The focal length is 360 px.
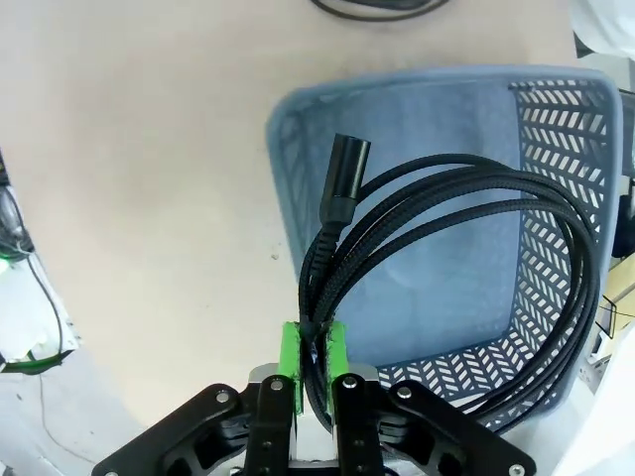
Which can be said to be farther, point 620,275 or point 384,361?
point 620,275

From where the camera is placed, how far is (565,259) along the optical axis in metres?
0.255

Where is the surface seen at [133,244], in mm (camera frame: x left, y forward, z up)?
(177, 314, 1)

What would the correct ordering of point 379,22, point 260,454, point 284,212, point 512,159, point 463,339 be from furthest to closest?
point 463,339
point 512,159
point 379,22
point 284,212
point 260,454

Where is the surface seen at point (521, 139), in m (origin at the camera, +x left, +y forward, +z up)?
(-0.187, 0.283, 0.098)

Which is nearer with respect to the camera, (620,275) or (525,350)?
(525,350)

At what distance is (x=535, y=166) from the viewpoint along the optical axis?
0.273 metres

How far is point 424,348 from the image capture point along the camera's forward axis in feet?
1.238

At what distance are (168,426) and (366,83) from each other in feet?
0.514

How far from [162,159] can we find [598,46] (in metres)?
0.449

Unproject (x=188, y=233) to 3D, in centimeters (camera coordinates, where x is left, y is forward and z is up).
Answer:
(11.8, 31.3, 1.1)

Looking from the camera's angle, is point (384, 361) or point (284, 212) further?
point (384, 361)

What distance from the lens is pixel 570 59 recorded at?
0.836ft

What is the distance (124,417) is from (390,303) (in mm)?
1982

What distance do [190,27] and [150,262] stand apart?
0.218 m

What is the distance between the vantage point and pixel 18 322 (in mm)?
438

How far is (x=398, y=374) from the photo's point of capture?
36.5cm

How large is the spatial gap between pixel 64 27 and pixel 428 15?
32.2 cm

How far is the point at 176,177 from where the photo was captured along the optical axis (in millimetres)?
291

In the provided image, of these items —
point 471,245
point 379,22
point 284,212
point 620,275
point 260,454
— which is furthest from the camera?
point 620,275

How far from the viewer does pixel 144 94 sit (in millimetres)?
260

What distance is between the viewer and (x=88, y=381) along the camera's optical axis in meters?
1.545

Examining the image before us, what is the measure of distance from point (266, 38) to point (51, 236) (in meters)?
0.290
